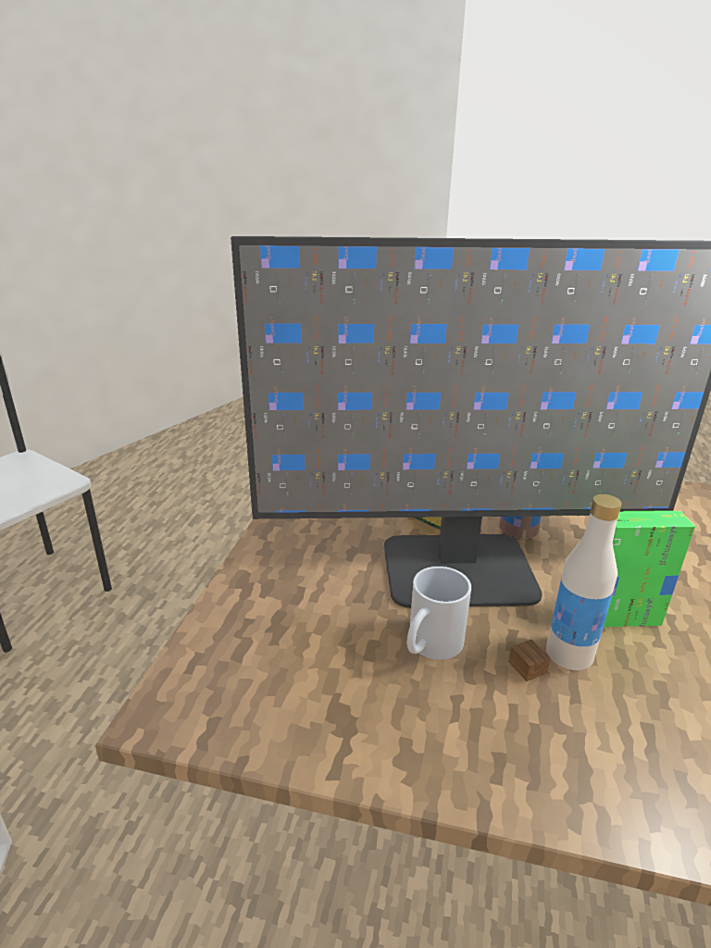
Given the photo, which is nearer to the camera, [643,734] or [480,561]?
[643,734]

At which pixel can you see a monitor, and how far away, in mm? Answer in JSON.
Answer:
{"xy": [469, 386], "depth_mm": 802}

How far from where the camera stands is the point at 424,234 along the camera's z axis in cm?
522.3

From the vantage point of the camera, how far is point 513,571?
93.7cm

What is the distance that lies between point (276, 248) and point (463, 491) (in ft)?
1.344

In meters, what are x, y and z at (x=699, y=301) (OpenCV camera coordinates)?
(0.423, -0.212, 0.762)

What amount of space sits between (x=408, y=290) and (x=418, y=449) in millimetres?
214

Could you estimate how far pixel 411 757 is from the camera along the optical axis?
0.667m

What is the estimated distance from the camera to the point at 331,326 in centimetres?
75.7

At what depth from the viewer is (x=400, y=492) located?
34.45 inches

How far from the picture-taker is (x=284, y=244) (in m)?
0.709

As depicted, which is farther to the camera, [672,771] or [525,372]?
[525,372]

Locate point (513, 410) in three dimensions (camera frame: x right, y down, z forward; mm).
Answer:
(209, -84, 822)

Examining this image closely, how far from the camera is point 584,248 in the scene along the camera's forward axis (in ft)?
2.379

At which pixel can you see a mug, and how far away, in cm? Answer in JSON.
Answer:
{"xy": [439, 616], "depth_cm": 75.7}

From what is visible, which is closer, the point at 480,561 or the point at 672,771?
the point at 672,771

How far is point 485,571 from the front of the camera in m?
0.936

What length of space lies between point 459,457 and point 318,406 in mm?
208

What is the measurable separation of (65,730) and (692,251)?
6.175 ft
